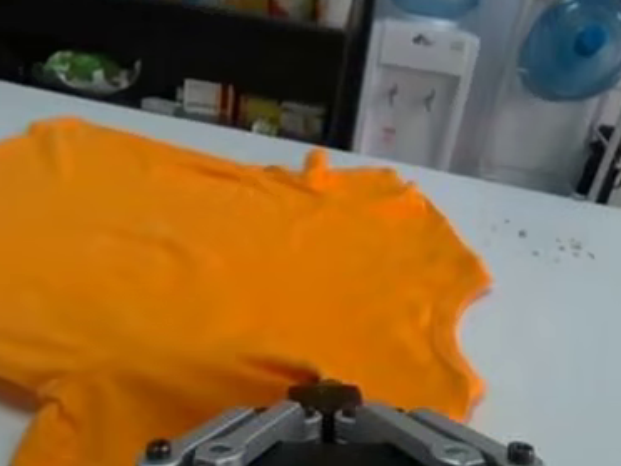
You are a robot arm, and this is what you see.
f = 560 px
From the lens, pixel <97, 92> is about 1.99 metres away.
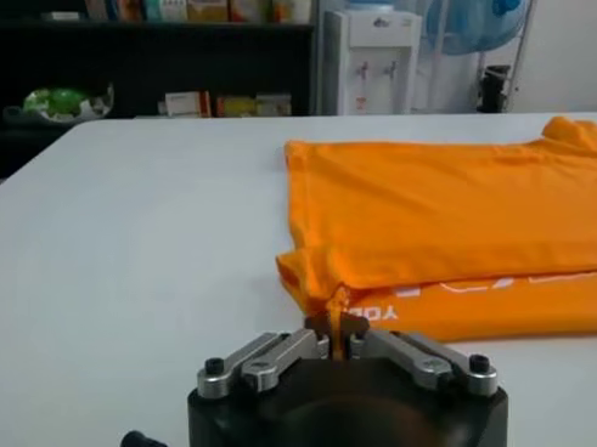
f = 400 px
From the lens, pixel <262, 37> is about 1.65 metres away.
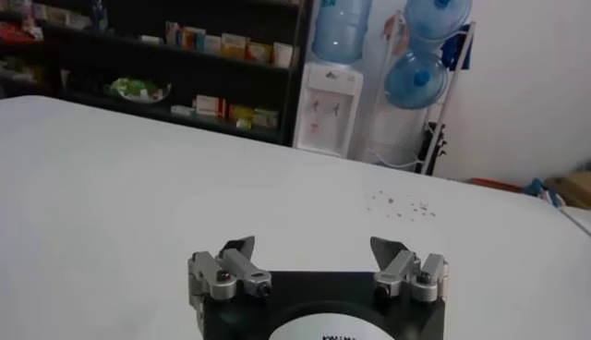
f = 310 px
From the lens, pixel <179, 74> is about 1.95 metres away.
